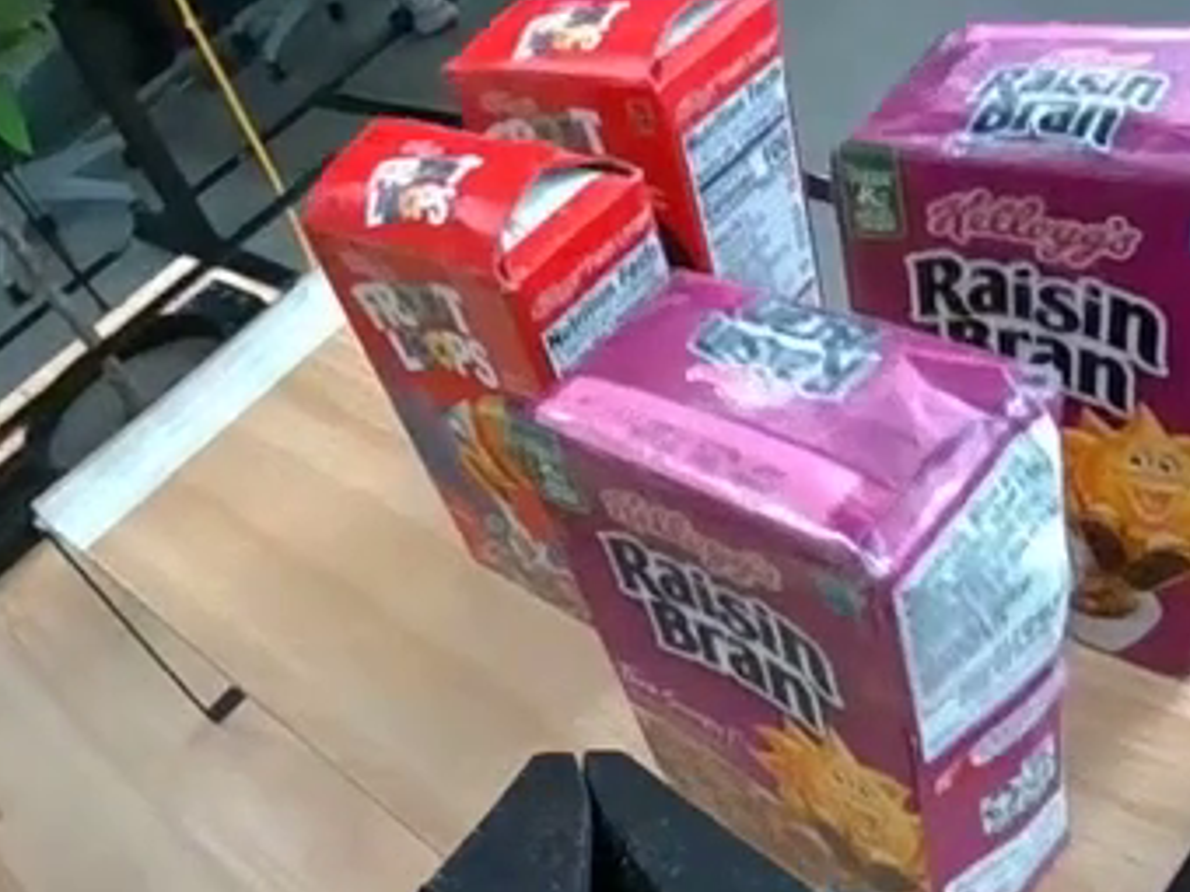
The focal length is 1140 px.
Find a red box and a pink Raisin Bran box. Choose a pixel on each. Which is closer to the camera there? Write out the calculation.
Red box: pixel (628, 71), depth ≈ 24.8 cm
Pink Raisin Bran box: pixel (799, 459), depth ≈ 15.0 cm
Depths: 15.0 < 24.8
Closer: pink Raisin Bran box
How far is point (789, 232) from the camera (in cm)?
28.9
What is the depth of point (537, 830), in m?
0.09
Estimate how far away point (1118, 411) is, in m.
0.20
